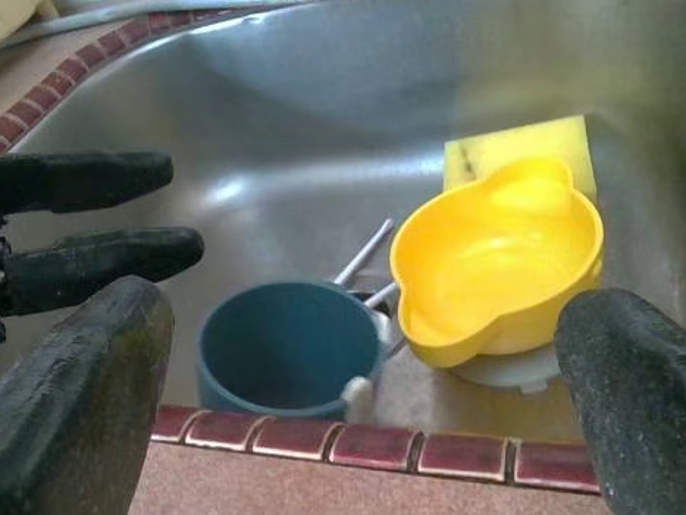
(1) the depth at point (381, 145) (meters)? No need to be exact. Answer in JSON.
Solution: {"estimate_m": 0.45}
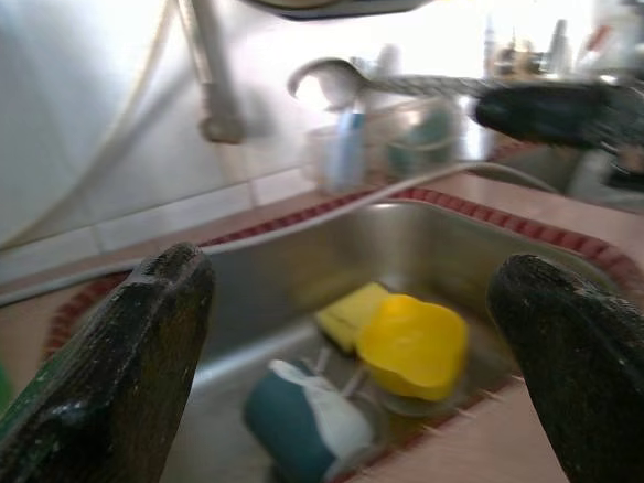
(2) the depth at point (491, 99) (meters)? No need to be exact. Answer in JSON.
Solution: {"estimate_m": 0.23}
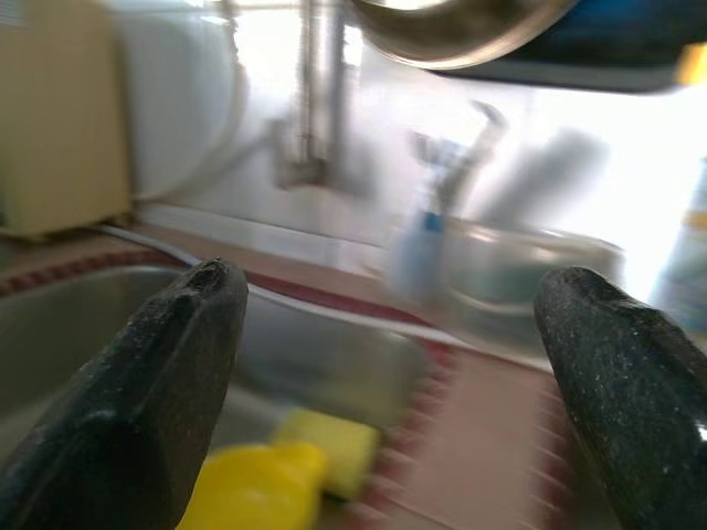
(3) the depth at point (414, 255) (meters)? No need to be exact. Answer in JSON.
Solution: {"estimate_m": 0.40}
